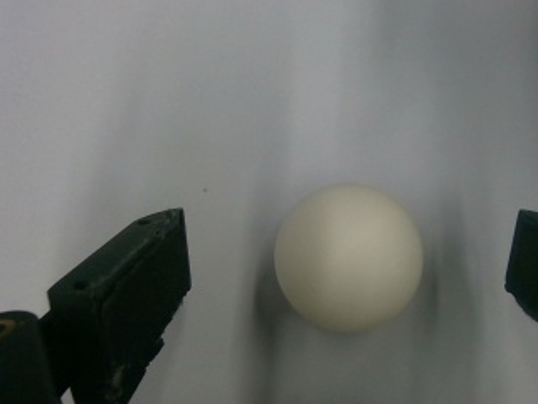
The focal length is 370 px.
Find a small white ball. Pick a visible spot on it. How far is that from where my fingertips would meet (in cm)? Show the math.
Where the fingertips would meet: at (347, 226), depth: about 11.4 cm
Small white ball: at (347, 256), depth: about 8.7 cm
Ahead = object depth - fingertip depth = 8.7 - 11.4 = -2.7 cm
Right of the fingertips: about -0.2 cm
Down from the fingertips: about 0.6 cm
Distance = sqrt(ahead^2 + right^2 + down^2) = sqrt((-2.7)^2 + (-0.2)^2 + 0.6^2) = 2.8 cm
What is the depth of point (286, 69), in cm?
14.6
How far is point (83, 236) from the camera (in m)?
0.139
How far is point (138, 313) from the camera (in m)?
0.070
